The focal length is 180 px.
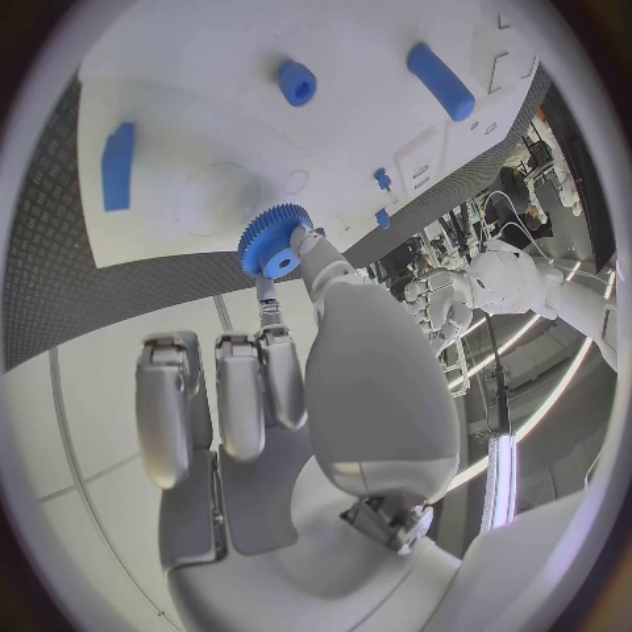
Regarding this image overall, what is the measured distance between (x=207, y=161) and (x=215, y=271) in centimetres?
14.0

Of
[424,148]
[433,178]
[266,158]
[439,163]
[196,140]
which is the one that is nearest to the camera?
[196,140]

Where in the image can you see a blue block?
[119, 166]

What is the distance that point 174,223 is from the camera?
100mm

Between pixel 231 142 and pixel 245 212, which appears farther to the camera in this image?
pixel 245 212

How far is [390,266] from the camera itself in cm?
170.6

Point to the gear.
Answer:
(274, 240)

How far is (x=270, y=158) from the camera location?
0.10 meters

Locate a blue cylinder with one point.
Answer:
(441,79)

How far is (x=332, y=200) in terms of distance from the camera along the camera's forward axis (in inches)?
7.17

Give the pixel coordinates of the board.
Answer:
[199, 119]

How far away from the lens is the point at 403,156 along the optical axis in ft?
0.46

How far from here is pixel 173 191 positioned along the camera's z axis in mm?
79

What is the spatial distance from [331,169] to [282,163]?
0.05m

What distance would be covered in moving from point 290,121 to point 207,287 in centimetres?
20.2

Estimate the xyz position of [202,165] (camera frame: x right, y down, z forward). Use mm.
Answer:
(-62, -70, 78)

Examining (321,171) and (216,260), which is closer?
(321,171)

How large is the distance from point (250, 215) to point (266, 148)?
0.06 meters

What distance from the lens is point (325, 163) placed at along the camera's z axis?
0.416 ft

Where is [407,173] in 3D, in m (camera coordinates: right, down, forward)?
(0.118, -0.138, 0.169)

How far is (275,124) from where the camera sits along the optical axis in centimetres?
7.8
